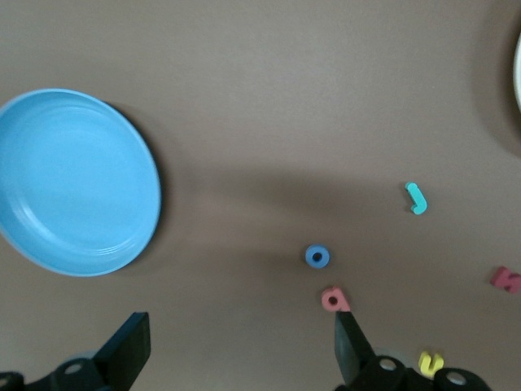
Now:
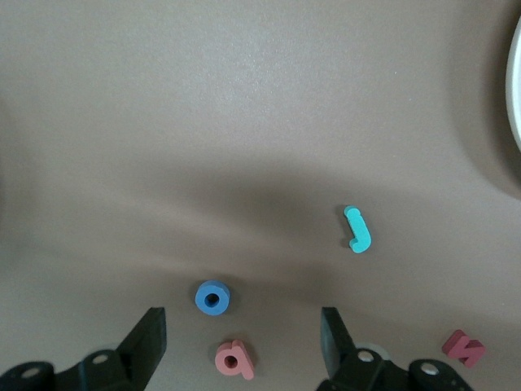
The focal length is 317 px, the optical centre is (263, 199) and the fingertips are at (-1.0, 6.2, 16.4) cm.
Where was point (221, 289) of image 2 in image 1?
[323, 248]
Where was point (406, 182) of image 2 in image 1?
[449, 160]
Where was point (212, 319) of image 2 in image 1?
[318, 271]
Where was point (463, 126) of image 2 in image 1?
[487, 117]
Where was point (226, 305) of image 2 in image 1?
[328, 260]
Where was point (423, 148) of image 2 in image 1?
[459, 136]
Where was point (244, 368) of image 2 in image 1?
[343, 304]
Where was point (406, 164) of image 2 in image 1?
[447, 148]
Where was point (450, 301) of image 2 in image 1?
[492, 244]
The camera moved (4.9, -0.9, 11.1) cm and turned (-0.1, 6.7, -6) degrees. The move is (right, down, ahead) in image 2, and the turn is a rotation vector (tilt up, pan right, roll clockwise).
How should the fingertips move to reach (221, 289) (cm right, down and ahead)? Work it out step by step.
Same point in image 1: (323, 248)
Lens distortion: small
Corrected for the turn = (323, 248) rotated by (0.1, -6.7, 6) degrees = (280, 251)
Disparity in x = 280 - 221 = 59 px
Pixels from centre = 280 - 263 = 17 px
Depth = (focal length * move right - pixels from centre * move ahead) / disparity = (317 * 4.9 - 17 * 11.1) / 59 = (1553.3 - 188.7) / 59 = 1364.6 / 59 = 23.1 cm
Right of the camera = (x - centre x) * depth / focal length = (221 - 263) * 23.1 / 317 = -3.1 cm
Down from the camera = (y - centre y) * depth / focal length = (289 - 199) * 23.1 / 317 = 6.6 cm
Offset = (right, down, depth) - fingertips = (-3.1, 6.6, 23.1) - (-1.0, 6.2, 16.4) = (-2.1, 0.4, 6.7) cm
Is that point where the fingertips would close? no
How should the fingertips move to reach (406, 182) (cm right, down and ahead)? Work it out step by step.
Same point in image 1: (449, 160)
Lens distortion: small
Corrected for the turn = (449, 160) rotated by (0.1, -6.7, 6) degrees = (405, 178)
Disparity in y = 178 - 182 = -4 px, too small to triangulate
Depth ≈ 21.8 cm
Right of the camera ≈ 10.0 cm
Down from the camera ≈ -1.2 cm
Offset = (right, down, depth) - fingertips = (10.0, -1.2, 21.8) - (-1.0, 6.2, 16.4) = (11.0, -7.4, 5.4) cm
Is that point where the fingertips would close? no
